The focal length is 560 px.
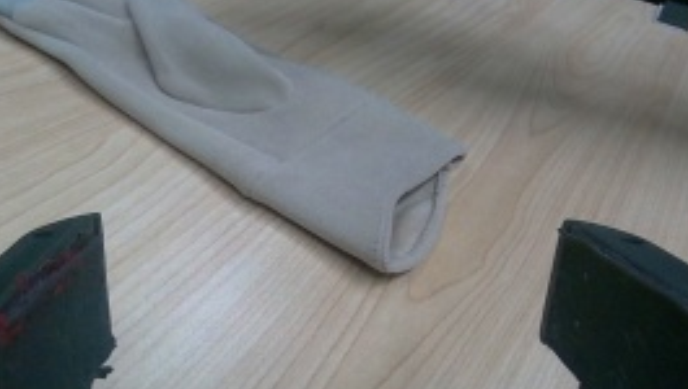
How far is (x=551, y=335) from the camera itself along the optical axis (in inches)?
3.94

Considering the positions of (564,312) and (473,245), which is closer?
(564,312)

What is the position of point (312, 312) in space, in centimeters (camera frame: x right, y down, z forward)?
(-1.0, 3.6, 16.8)

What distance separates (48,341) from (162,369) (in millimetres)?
78

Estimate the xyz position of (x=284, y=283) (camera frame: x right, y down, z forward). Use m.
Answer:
(-0.019, 0.028, 0.174)

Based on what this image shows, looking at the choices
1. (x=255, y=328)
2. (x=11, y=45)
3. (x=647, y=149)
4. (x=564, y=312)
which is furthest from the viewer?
(x=647, y=149)

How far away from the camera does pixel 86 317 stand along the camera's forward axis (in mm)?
82

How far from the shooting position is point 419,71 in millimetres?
301

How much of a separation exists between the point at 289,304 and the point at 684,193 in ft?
0.607

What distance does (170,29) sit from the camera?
250mm

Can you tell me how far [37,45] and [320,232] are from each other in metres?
0.167

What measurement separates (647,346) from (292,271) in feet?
0.377

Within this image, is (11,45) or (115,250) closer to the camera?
(115,250)

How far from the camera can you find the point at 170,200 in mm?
192

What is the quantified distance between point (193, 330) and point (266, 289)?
2.7cm

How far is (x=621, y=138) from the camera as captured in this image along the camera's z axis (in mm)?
284

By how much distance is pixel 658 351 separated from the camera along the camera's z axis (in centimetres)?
7.8

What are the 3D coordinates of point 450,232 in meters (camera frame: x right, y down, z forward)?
(0.038, 0.014, 0.209)

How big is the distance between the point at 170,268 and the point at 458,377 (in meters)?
0.091

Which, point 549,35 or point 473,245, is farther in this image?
point 549,35

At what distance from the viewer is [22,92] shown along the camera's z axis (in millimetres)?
224

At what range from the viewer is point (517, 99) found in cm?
29.4

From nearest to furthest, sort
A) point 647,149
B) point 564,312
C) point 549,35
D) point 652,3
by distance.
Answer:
point 564,312, point 647,149, point 549,35, point 652,3
